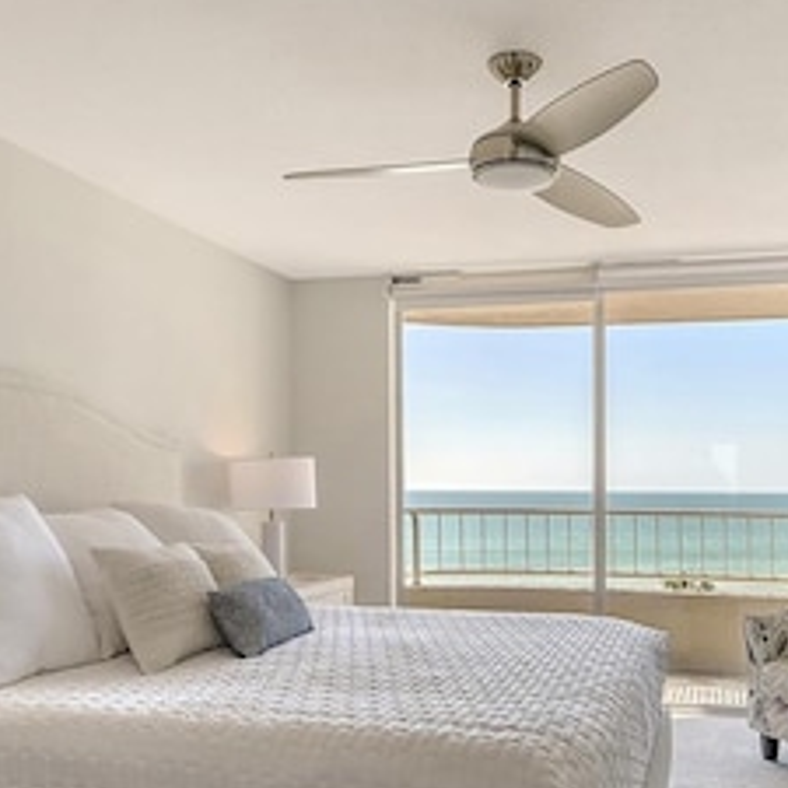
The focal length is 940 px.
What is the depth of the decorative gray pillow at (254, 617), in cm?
275.2
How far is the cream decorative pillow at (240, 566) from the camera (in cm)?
312.1
